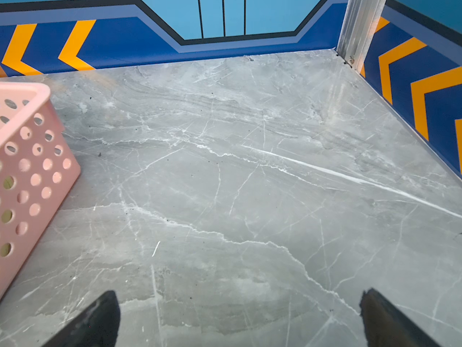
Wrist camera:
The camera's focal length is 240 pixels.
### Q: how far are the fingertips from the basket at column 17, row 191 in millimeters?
172mm.

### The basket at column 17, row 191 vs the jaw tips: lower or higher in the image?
Higher.

